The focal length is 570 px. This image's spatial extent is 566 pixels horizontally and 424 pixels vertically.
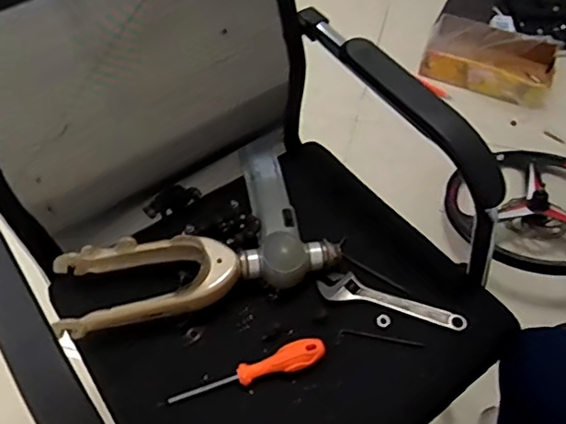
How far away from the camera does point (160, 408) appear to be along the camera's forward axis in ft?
2.18

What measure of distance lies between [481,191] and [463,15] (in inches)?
48.61

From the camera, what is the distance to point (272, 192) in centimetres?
82.6

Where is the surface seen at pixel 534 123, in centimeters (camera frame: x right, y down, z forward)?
(70.0, -24.7, 156.9)

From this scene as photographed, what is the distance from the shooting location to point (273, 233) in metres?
0.77

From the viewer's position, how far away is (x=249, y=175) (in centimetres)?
85.3

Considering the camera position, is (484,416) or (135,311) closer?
(135,311)

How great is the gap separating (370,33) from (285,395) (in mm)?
1356

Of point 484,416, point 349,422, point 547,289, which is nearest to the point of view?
point 349,422

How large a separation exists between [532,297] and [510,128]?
0.55 metres

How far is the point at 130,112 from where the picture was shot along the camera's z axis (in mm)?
1908

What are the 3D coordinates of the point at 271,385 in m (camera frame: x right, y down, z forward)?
(-0.013, 0.205, 0.671)

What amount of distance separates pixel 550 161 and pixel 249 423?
1109mm

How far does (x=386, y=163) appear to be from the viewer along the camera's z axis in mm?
1585

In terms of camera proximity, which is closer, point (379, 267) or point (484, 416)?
point (379, 267)

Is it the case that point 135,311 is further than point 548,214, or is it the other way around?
point 548,214

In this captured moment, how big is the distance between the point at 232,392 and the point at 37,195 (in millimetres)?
1004

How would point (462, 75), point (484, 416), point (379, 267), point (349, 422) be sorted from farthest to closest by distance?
point (462, 75), point (484, 416), point (379, 267), point (349, 422)

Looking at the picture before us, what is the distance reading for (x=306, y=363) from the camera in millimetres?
673

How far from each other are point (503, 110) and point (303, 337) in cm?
114.2

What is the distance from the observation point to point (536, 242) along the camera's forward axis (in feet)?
4.20

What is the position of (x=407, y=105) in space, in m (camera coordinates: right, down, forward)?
(0.148, -0.127, 0.674)

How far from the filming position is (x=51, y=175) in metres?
1.48
